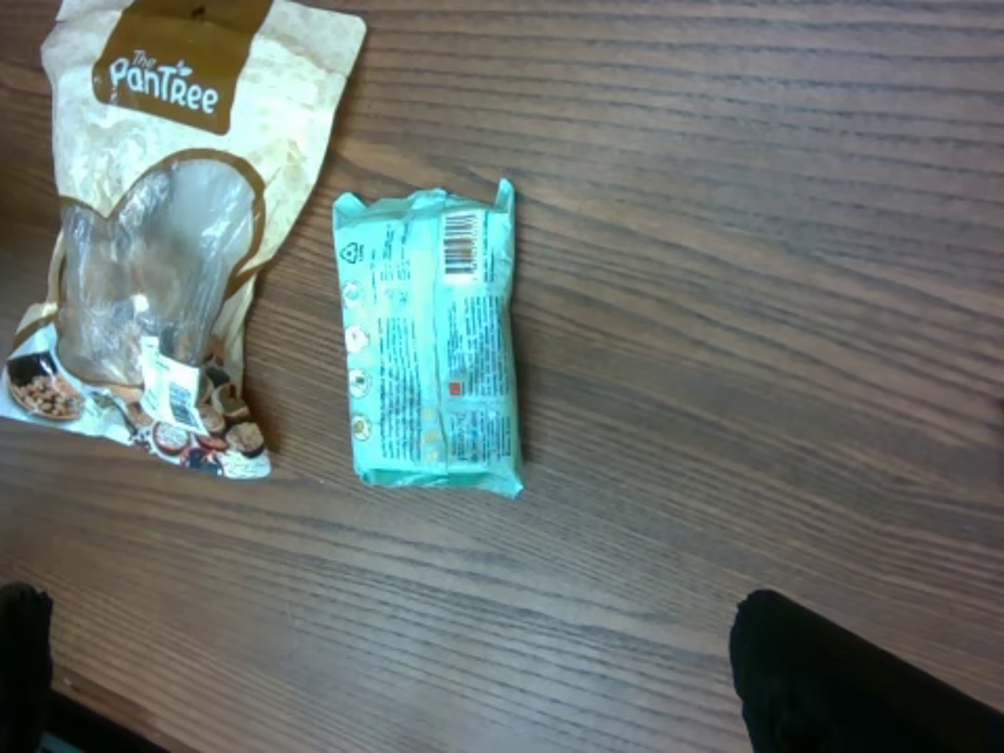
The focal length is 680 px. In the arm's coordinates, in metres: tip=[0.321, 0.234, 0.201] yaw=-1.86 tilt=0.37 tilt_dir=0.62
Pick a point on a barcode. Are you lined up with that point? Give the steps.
Barcode: at (463, 222)
Going straight down, the gripper lands at: (550, 360)
Error right in the image ≈ -0.036 m
Error up in the image ≈ 0.057 m
Image right, in the arm's axes = (cos(yaw), sin(yaw)) = (cos(-1.86), sin(-1.86)) = (-0.285, -0.958)
Image up, in the arm's axes = (-sin(yaw), cos(yaw)) = (0.958, -0.285)
Move = error right × image right + error up × image up = -0.036 × (-0.285, -0.958) + 0.057 × (0.958, -0.285) = (0.065, 0.018) m
Goal = tip + move = (0.321, 0.234) + (0.065, 0.018) = (0.386, 0.252) m
Length of the move = √(0.065² + 0.018²) = 0.067 m
Lined up (within 0.02 m)? 0.067 ≥ 0.02, so no
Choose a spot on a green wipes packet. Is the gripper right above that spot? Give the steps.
Green wipes packet: at (425, 254)
Going straight down, the gripper lands at: (550, 360)
Error right in the image ≈ -0.050 m
Error up in the image ≈ 0.045 m
Image right, in the arm's axes = (cos(yaw), sin(yaw)) = (cos(-1.86), sin(-1.86)) = (-0.285, -0.958)
Image up, in the arm's axes = (-sin(yaw), cos(yaw)) = (0.958, -0.285)
Move = error right × image right + error up × image up = -0.050 × (-0.285, -0.958) + 0.045 × (0.958, -0.285) = (0.057, 0.035) m
Goal = tip + move = (0.321, 0.234) + (0.057, 0.035) = (0.378, 0.269) m
Length of the move = √(0.057² + 0.035²) = 0.067 m
Lined up (within 0.02 m)? 0.067 ≥ 0.02, so no
